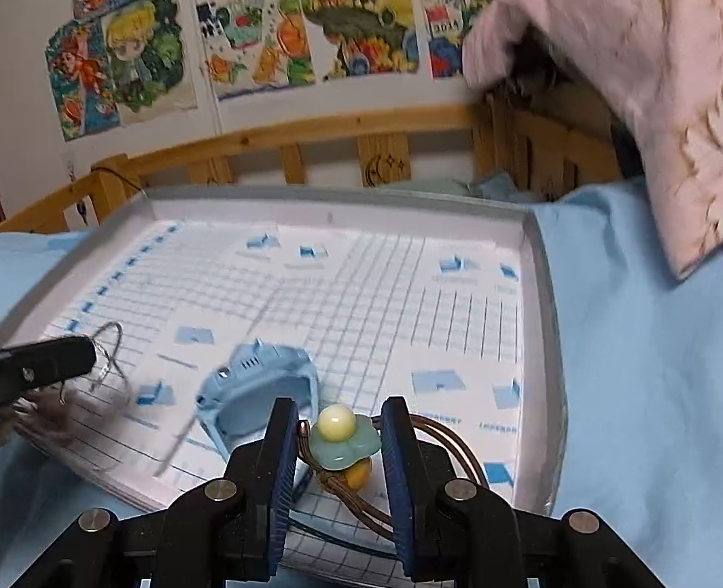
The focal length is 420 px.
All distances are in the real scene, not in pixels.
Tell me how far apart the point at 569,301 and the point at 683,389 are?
0.089 metres

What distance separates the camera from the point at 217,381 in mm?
167

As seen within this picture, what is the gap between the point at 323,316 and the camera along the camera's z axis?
25.2 cm

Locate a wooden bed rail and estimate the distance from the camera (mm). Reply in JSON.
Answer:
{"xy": [330, 126], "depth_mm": 938}

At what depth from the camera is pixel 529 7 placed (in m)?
0.349

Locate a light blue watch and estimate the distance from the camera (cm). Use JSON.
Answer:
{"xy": [262, 389], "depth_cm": 17.0}

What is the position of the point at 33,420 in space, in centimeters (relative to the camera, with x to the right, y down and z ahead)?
(-17.8, 6.9, 16.9)

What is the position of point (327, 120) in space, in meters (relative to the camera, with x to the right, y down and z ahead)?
(-0.077, -0.412, 0.933)

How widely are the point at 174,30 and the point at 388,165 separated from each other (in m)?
0.674

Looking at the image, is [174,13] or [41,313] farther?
[174,13]

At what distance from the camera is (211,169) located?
1.006 metres

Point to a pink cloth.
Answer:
(702,50)

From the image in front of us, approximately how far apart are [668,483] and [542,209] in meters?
0.241

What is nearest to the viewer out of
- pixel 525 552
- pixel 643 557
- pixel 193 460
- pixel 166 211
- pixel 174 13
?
pixel 525 552

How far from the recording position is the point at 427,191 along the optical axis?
3.035ft

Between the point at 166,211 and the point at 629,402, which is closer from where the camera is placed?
the point at 629,402

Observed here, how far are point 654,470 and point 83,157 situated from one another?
1.430 m

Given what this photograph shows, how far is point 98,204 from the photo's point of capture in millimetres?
983

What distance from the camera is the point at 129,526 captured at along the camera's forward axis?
6.4 centimetres

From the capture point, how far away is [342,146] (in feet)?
3.197

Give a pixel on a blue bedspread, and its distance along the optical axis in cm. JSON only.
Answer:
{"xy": [668, 389], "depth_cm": 15.2}
